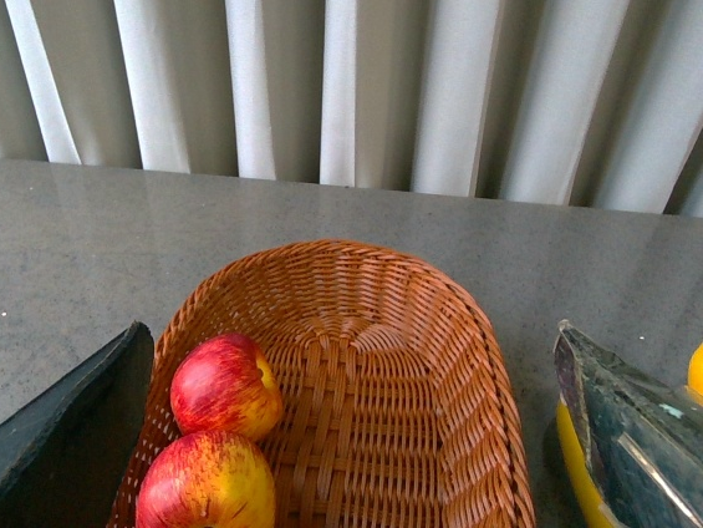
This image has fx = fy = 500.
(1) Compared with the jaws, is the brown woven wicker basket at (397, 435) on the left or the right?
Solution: Right.
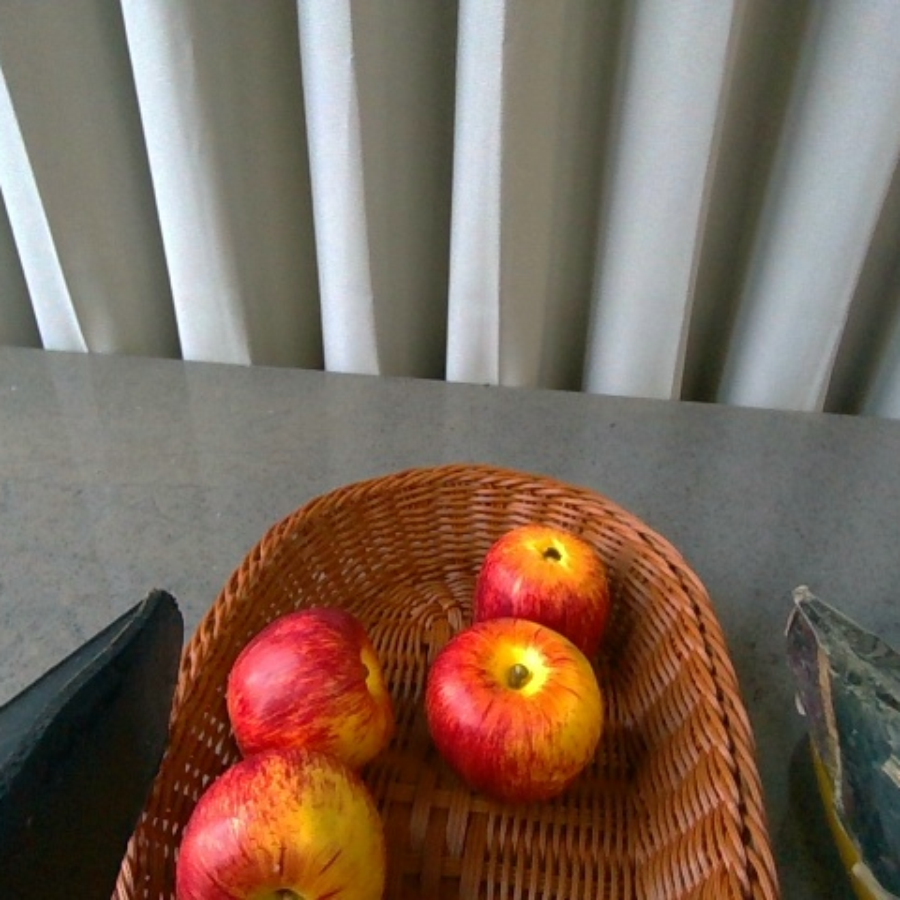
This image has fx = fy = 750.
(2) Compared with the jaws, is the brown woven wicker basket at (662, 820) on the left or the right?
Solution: Right.
